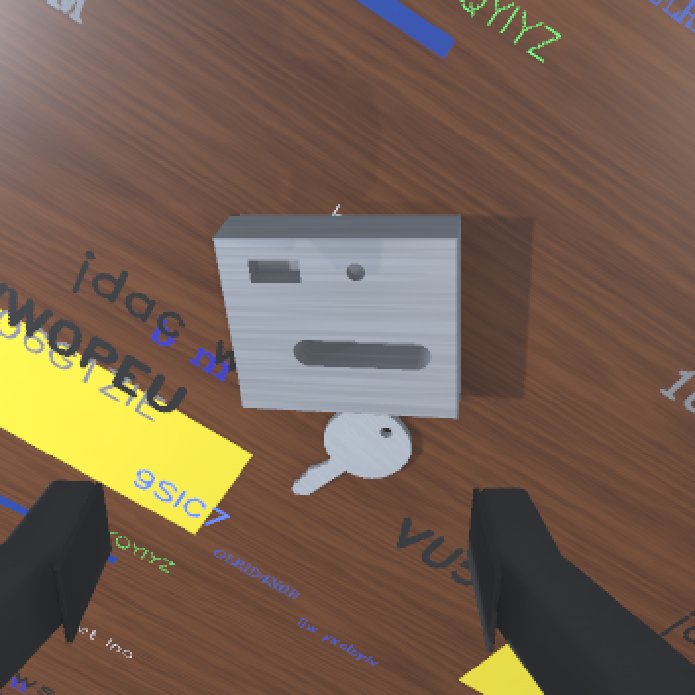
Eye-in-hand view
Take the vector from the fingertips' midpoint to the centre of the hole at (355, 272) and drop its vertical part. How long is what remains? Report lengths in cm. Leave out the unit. 0.7
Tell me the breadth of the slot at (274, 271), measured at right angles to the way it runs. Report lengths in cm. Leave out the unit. 0.7
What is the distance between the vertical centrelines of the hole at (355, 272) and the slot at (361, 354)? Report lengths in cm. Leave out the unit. 2.6
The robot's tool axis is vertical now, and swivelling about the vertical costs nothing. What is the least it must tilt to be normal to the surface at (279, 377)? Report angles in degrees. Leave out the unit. 0
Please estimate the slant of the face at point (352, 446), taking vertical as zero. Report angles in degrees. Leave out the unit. 90
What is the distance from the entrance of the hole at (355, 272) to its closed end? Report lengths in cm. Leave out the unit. 0.3
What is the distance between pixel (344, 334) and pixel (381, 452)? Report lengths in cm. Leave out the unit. 5.4
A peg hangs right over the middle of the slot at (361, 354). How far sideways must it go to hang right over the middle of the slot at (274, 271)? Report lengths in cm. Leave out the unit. 3.4
